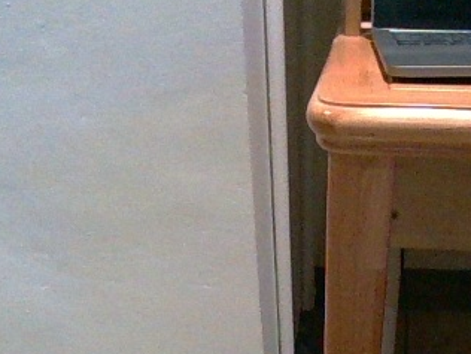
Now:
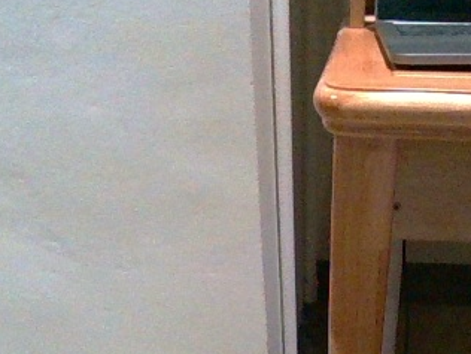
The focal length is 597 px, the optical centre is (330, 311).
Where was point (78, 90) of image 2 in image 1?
[67, 100]
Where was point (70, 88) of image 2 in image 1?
[59, 98]
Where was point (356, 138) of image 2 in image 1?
[352, 155]
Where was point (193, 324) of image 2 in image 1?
[187, 337]
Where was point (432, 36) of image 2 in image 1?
[430, 45]
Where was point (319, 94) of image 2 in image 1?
[313, 110]
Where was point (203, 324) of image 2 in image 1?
[198, 337]
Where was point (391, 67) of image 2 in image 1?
[387, 80]
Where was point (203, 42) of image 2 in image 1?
[195, 50]
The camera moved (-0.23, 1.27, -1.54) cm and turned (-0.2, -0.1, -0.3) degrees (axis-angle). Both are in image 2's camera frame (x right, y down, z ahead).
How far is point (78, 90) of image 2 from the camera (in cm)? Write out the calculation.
Same point in image 1: (67, 100)
Lens distortion: small
Corrected for the turn = (67, 100) rotated by (0.2, 0.1, 0.3) degrees = (69, 96)
Parallax in x = 69 - 78 = -9 px, too small to triangulate
Depth ≈ 63.0 cm
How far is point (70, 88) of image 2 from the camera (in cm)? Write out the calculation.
Same point in image 1: (59, 98)
Lens distortion: small
Corrected for the turn = (59, 98) rotated by (0.2, 0.1, 0.3) degrees = (61, 94)
Parallax in x = 61 - 70 = -9 px, too small to triangulate
Depth ≈ 62.9 cm
